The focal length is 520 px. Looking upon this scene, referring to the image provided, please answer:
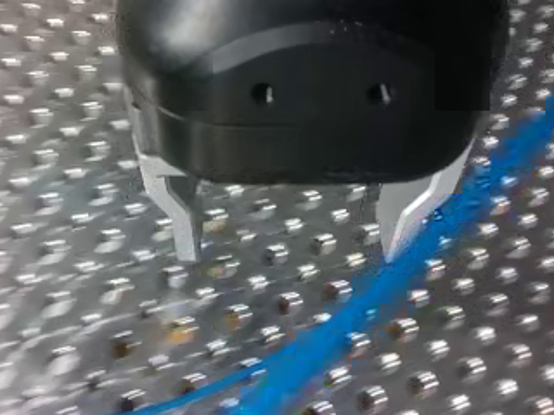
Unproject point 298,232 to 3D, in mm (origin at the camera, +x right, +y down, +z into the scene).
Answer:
(9, 10, 211)

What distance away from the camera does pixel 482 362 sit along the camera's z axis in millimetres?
199

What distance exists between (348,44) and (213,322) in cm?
13.7

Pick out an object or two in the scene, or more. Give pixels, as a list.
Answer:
- blue cable (364, 300)

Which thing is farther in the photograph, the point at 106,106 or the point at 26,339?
the point at 106,106

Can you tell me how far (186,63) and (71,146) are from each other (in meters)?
0.154

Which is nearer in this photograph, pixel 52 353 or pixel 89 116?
pixel 52 353

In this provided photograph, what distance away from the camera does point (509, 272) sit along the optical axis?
21.8 cm

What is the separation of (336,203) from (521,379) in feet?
0.314

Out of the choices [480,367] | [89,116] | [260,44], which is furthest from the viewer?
[89,116]

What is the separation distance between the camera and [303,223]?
0.213 metres

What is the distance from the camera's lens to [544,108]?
26.1 centimetres

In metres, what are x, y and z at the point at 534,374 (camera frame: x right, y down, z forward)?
(0.096, 0.063, 0.200)

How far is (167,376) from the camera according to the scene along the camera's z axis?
0.178m

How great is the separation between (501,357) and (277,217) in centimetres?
10.0

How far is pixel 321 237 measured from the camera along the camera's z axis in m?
0.211

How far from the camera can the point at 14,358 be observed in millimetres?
172

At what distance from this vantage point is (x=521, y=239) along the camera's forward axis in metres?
0.226
